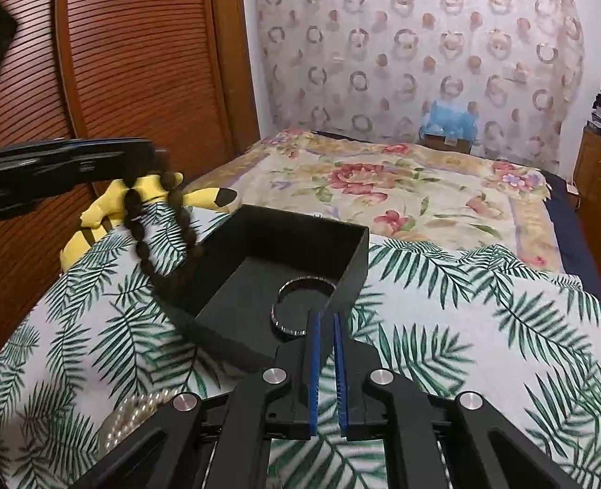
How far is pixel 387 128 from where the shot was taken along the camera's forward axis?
1.84 m

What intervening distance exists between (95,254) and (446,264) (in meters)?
0.47

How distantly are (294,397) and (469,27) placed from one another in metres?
2.03

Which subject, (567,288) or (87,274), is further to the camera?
(87,274)

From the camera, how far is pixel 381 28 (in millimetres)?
1420

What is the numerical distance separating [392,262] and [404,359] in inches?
4.07

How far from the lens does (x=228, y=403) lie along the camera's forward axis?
6.8cm

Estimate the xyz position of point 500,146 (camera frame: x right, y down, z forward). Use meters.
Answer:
(1.301, -0.657, 1.471)

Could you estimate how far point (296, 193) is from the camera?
992 millimetres

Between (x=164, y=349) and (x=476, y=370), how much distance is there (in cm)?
25.3

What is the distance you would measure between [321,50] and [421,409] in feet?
7.08

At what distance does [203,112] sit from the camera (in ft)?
3.73

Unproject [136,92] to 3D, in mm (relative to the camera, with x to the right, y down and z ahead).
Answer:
(-608, -547, 813)

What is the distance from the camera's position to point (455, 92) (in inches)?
57.96

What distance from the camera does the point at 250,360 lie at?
167 mm

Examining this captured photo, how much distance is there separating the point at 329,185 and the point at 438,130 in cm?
108.6

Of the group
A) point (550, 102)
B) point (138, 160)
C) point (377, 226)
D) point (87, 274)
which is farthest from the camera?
point (550, 102)

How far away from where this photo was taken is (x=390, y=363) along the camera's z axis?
186 millimetres

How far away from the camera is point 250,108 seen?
2.12m

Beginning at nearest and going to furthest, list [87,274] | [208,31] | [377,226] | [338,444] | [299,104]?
1. [338,444]
2. [87,274]
3. [377,226]
4. [208,31]
5. [299,104]

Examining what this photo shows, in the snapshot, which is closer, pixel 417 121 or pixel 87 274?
pixel 87 274

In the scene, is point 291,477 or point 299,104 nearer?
point 291,477

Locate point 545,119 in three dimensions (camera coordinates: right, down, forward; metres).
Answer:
(1.527, -0.815, 1.182)
